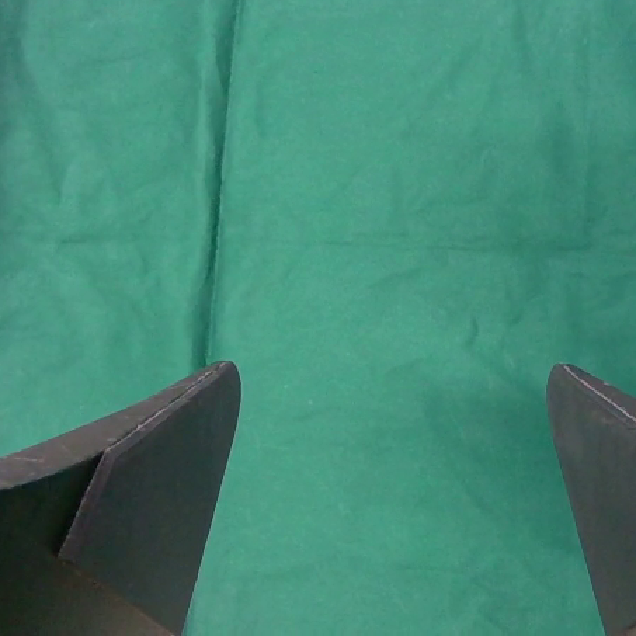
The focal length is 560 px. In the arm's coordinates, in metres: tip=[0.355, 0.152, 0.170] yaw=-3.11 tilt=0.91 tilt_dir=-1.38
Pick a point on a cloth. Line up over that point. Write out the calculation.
Cloth: at (398, 187)
Going straight down, the gripper lands at: (444, 338)
Offset right in the image ~ -0.027 m
Offset up in the image ~ 0.087 m
Image right, in the arm's axes = (cos(yaw), sin(yaw)) = (cos(-3.11), sin(-3.11)) = (-1.000, -0.032)
Image up, in the arm's axes = (-sin(yaw), cos(yaw)) = (0.032, -1.000)
Move = offset right * image right + offset up * image up = -0.027 * (-1.000, -0.032) + 0.087 * (0.032, -1.000) = (0.030, -0.086) m
New position = tip + move = (0.355, 0.152) + (0.030, -0.086) = (0.385, 0.066) m
Length of the move = sqrt(0.030**2 + (-0.086)**2) = 0.091 m
Lined up already (within 0.02 m)? 0.091 >= 0.02, so no
